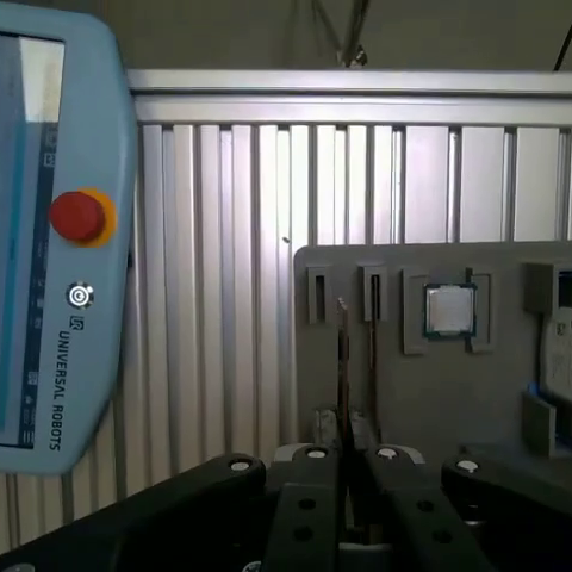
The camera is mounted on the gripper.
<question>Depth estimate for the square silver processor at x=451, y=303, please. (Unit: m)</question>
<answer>0.319 m</answer>
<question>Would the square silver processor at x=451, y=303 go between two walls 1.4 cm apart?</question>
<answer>nope</answer>
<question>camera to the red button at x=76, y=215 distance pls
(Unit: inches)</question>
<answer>10.8 in</answer>
